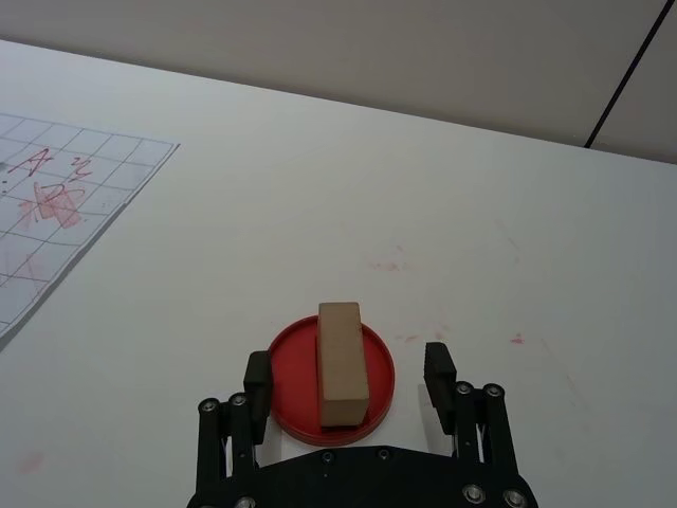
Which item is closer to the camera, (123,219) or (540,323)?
(540,323)

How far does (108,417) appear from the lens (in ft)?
0.64

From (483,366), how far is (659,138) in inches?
12.17

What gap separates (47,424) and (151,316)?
0.07 meters

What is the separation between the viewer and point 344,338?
18.4 cm

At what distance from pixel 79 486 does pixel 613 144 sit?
47.0 centimetres

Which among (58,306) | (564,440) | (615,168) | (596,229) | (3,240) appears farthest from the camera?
(615,168)

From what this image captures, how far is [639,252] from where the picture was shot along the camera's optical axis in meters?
0.29

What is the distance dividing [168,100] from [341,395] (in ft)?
1.03

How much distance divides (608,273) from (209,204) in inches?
10.87

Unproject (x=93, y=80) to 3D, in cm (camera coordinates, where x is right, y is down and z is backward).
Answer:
(-22.5, -15.8, -37.5)

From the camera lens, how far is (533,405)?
21.4 cm

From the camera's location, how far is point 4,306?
0.747ft

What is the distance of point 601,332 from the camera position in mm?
248

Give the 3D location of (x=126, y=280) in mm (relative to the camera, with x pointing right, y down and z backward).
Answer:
(-127, 16, -244)

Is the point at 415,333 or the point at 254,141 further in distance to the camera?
the point at 254,141

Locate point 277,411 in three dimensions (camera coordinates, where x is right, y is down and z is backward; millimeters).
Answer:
(-29, 72, -190)

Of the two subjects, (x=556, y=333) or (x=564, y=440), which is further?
(x=556, y=333)

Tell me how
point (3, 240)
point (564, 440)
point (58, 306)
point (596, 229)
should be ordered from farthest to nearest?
point (596, 229) > point (3, 240) > point (58, 306) > point (564, 440)

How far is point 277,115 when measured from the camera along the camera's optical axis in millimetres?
362

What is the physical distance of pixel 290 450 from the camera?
0.18 metres

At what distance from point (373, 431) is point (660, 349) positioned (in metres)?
0.18

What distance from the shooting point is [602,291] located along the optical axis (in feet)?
0.88
